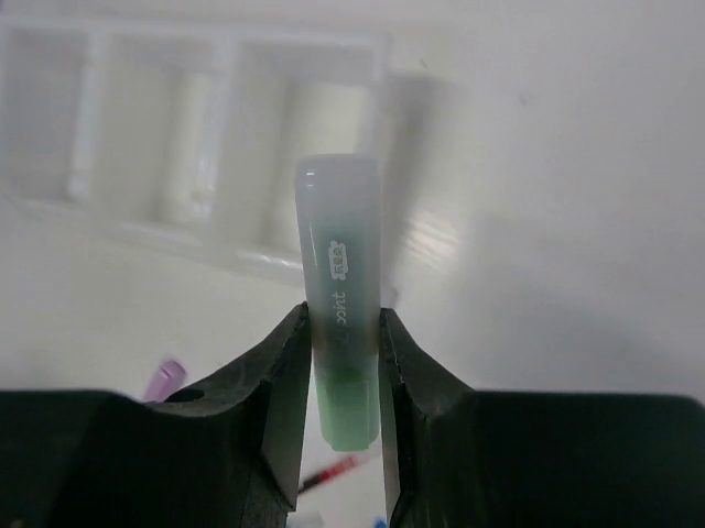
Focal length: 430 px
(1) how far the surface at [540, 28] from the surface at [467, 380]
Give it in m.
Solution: around 0.267 meters
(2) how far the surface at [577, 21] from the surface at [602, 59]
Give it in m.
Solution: around 0.033 meters
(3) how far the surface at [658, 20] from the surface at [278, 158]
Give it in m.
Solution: around 0.294 meters
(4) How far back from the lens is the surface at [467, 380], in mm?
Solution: around 333 millimeters
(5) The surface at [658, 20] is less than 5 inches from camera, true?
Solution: no
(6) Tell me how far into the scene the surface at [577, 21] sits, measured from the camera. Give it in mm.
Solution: around 305 millimeters
